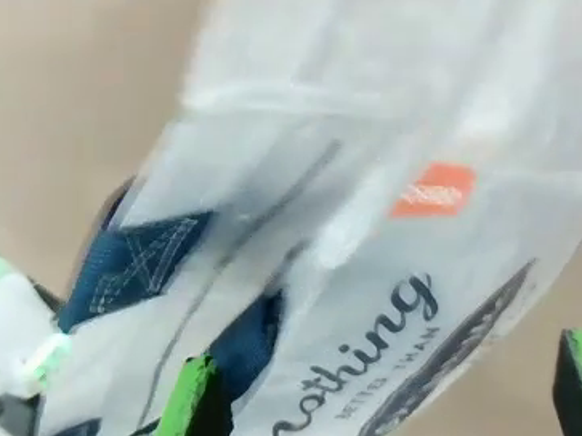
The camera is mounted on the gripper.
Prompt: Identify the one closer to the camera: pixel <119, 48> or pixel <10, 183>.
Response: pixel <119, 48>

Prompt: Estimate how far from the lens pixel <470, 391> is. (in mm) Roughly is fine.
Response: 424

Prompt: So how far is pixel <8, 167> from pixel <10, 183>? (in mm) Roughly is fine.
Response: 17

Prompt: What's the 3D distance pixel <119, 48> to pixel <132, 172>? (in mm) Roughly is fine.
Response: 99

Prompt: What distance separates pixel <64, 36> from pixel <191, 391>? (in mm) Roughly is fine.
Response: 382

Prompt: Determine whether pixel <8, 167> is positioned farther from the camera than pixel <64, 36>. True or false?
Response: true

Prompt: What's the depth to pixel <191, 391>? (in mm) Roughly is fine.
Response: 122

